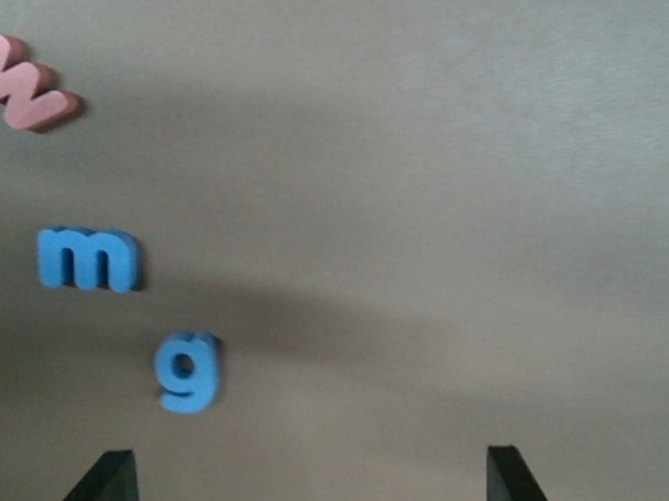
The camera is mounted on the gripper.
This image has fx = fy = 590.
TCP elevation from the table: 87 mm.
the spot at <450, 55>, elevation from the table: 0 mm.
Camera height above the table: 234 mm.
